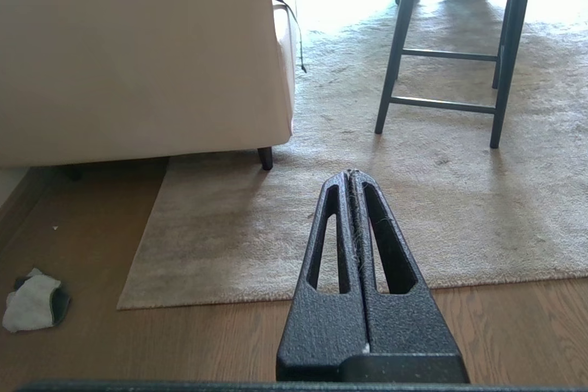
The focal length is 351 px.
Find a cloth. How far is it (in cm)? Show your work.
Location: (31, 302)
Opposite edges: (9, 292), (62, 320)
Span in pixels = sqrt((62 - 9)**2 + (320 - 292)**2) = 60 px
Real span ~ 14.4 cm
Depth = focal length * real span / span in pixels = 351 * 14.4 / 60 = 84.2 cm
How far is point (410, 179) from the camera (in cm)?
103.5
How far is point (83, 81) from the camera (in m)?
0.80
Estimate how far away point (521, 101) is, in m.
1.24
